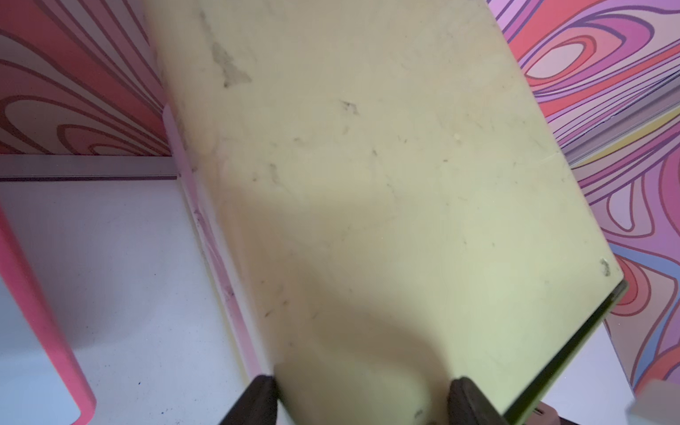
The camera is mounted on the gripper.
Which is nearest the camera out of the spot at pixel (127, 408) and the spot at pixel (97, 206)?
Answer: spot at pixel (127, 408)
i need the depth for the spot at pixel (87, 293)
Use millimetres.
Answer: 252
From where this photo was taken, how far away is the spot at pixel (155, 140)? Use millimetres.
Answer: 308
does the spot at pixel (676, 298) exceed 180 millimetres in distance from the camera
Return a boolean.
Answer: True
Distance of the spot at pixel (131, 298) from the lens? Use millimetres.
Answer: 260
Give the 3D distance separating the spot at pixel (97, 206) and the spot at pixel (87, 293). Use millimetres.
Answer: 70
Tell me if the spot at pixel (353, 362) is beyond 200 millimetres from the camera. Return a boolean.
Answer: False
